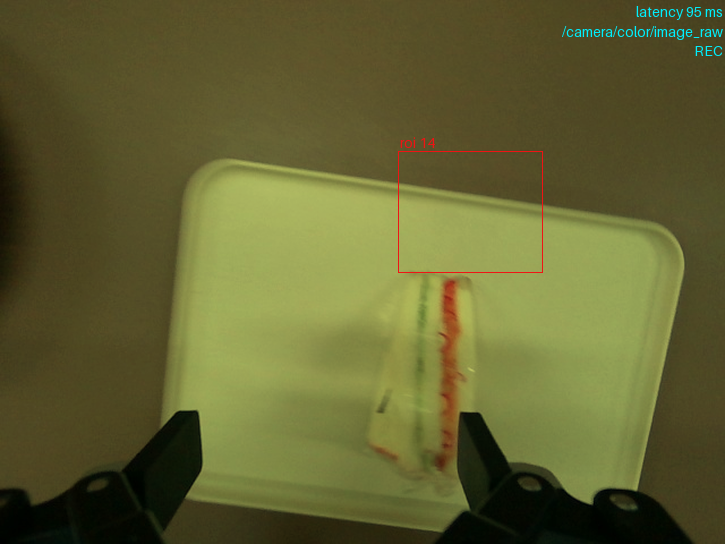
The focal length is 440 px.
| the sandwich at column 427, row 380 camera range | 0.346 metres |
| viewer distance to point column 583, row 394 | 0.348 metres |
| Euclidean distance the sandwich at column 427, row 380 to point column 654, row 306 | 0.187 metres |
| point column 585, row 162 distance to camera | 0.333 metres |
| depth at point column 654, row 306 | 0.343 metres |
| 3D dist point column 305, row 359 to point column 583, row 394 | 0.223 metres |
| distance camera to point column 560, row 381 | 0.347 metres |
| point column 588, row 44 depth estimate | 0.326 metres |
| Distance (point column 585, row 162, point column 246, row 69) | 0.265 metres |
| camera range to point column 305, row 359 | 0.344 metres |
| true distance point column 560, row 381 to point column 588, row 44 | 0.257 metres |
